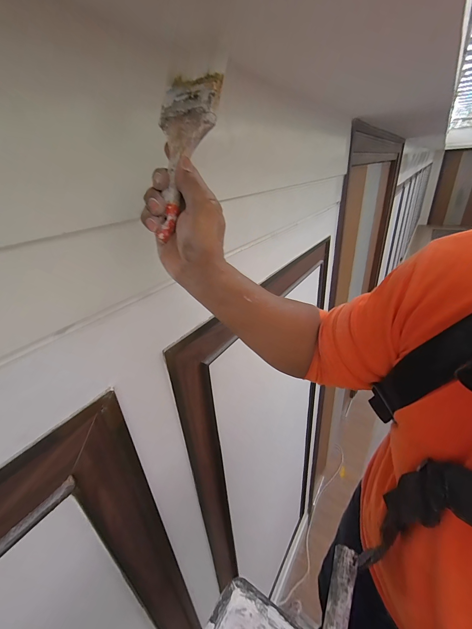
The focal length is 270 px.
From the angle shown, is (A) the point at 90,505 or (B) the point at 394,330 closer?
(B) the point at 394,330

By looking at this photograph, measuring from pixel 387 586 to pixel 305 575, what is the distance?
224.1cm

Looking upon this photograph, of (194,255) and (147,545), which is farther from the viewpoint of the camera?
(147,545)

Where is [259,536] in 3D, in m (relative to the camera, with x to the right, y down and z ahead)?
(0.095, 0.909, 1.106)

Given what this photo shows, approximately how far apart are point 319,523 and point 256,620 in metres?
2.546

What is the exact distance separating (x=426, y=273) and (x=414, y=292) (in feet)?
0.058

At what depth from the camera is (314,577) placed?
1954 mm

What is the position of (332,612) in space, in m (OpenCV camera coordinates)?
(0.099, 0.304, 0.276)

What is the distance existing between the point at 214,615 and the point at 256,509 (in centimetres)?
100.5

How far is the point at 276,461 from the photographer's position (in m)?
1.272

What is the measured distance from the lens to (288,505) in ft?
4.041

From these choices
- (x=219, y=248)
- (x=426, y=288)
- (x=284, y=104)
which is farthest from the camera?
(x=284, y=104)

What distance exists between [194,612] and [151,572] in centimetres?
34.7

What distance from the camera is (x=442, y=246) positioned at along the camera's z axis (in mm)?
233

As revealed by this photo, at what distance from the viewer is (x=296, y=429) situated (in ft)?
4.424

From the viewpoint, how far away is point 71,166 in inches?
17.38

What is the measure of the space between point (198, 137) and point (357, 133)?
44.60 inches

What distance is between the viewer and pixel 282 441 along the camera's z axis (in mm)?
1309

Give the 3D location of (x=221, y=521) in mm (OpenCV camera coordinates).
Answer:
(-46, 657, 859)

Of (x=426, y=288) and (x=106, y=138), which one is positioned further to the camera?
(x=106, y=138)

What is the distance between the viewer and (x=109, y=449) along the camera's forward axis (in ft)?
1.339

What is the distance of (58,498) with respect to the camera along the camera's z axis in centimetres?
34.8

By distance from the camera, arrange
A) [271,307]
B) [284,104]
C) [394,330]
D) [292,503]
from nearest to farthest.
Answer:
1. [394,330]
2. [271,307]
3. [284,104]
4. [292,503]
